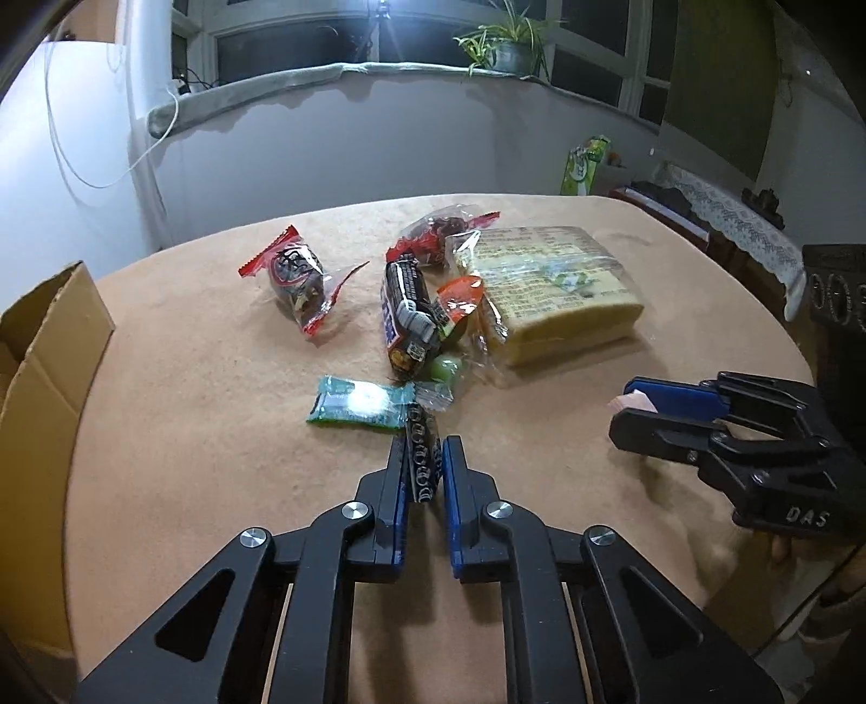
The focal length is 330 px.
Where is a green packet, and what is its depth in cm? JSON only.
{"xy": [344, 399], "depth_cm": 14.4}
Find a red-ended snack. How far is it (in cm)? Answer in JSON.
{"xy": [302, 284], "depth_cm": 17.8}
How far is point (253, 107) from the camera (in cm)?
45.5
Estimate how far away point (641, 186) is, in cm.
82.6
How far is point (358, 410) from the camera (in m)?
0.139
